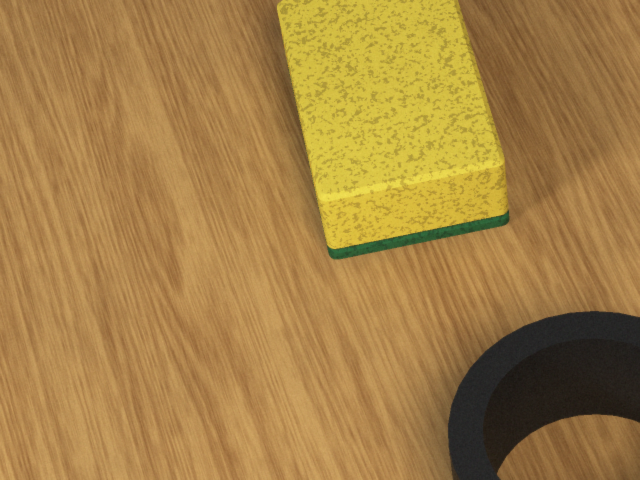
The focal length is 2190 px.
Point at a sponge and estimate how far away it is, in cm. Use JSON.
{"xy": [393, 122], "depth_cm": 86.8}
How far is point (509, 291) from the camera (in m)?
0.858
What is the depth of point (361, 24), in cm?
90.4
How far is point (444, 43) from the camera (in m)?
0.891
